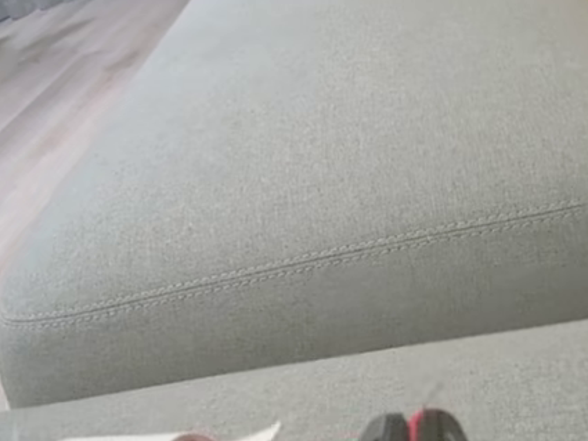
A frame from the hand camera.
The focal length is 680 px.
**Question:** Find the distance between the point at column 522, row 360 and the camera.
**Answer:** 27.7 centimeters

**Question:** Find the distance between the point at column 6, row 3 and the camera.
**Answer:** 380.8 centimeters

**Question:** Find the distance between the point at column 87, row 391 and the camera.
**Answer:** 49.4 centimeters

